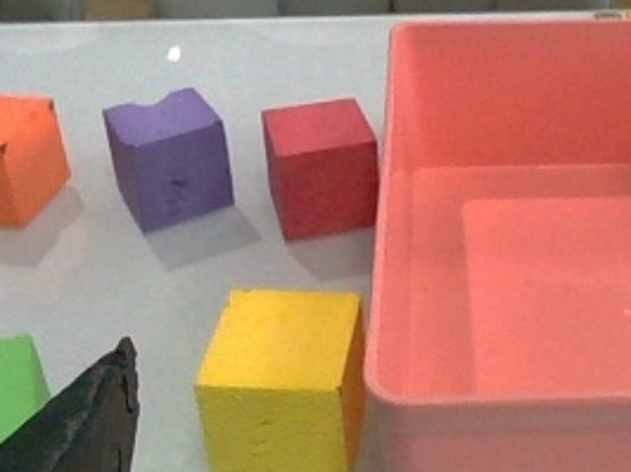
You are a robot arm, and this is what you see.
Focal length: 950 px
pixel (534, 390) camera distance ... 46 cm.
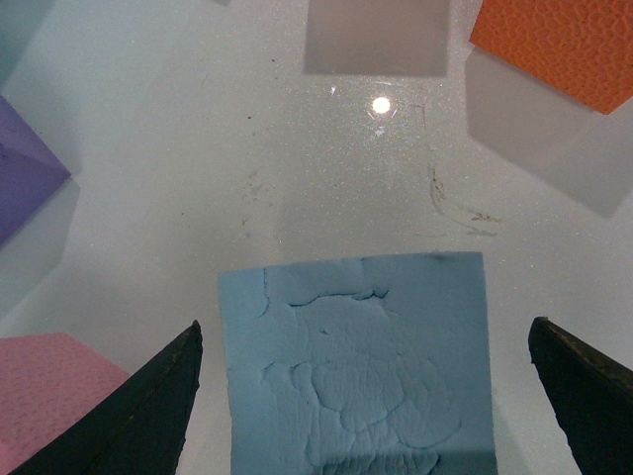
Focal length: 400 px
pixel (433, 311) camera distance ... 8 cm.
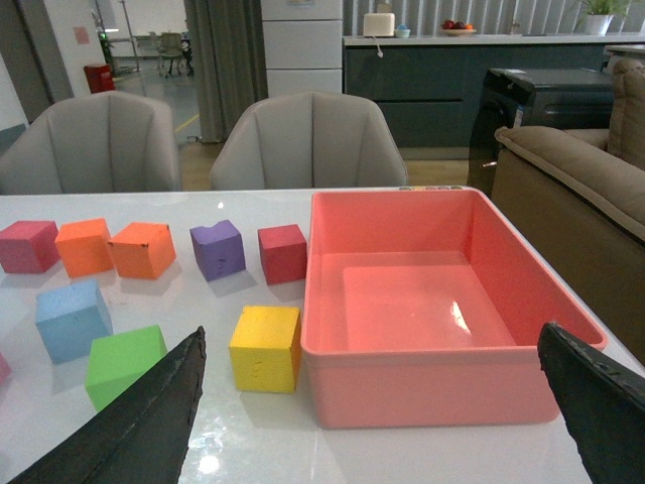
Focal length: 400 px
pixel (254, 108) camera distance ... 101 cm.
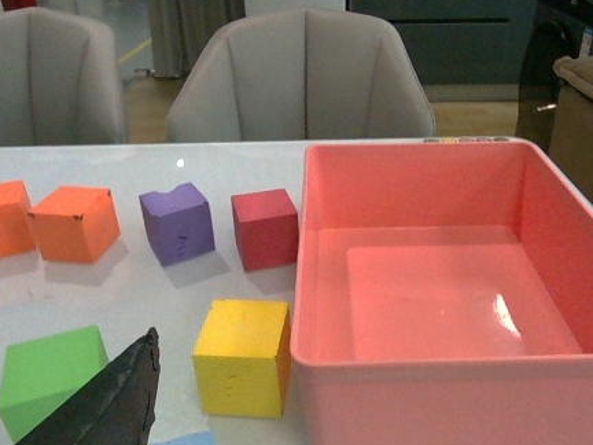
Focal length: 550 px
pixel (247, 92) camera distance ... 103 cm.
